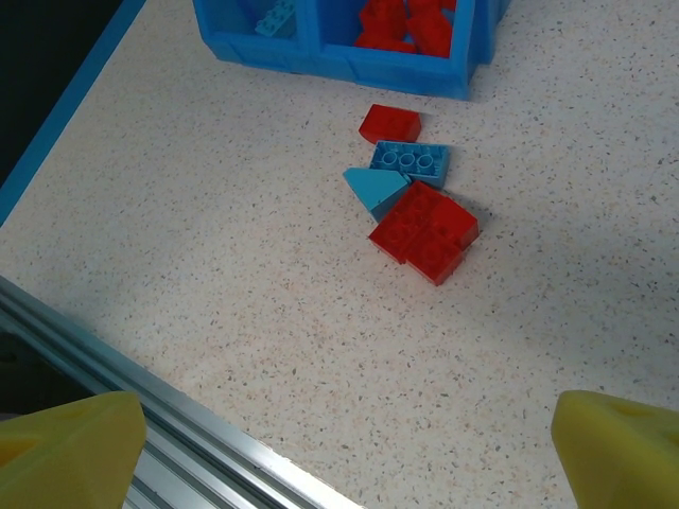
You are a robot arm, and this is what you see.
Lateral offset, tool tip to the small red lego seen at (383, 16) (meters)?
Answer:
Best guess: 0.038 m right.
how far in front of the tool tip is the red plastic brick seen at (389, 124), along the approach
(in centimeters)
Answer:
32.5 cm or so.
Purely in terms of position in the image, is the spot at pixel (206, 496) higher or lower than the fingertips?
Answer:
The spot at pixel (206, 496) is lower in the image.
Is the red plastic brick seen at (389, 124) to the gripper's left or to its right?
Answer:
It's right for the red plastic brick seen at (389, 124).
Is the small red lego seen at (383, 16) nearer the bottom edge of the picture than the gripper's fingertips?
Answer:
No.
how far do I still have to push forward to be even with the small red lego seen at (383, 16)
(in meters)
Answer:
Approx. 0.400 m.
